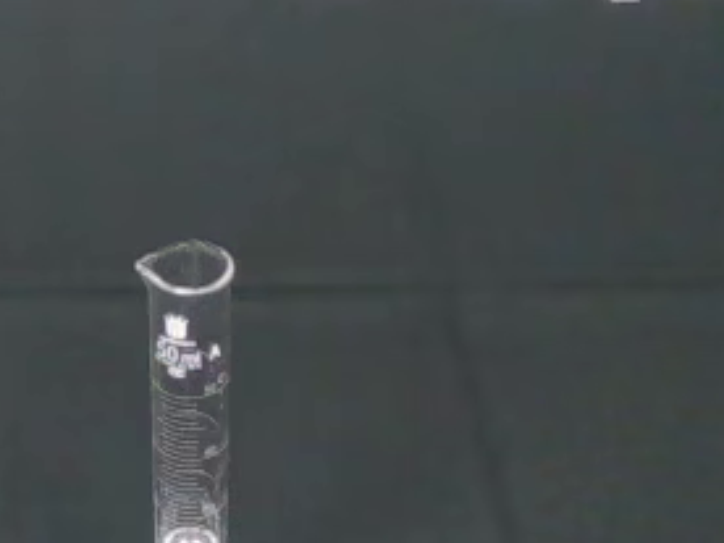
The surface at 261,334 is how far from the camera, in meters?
0.780 m

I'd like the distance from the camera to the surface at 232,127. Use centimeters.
92.8 cm

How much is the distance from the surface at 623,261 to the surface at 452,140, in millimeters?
136 mm

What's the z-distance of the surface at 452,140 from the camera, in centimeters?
93.0 cm

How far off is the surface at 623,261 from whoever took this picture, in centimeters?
84.8 cm

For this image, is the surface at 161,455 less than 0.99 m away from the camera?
yes

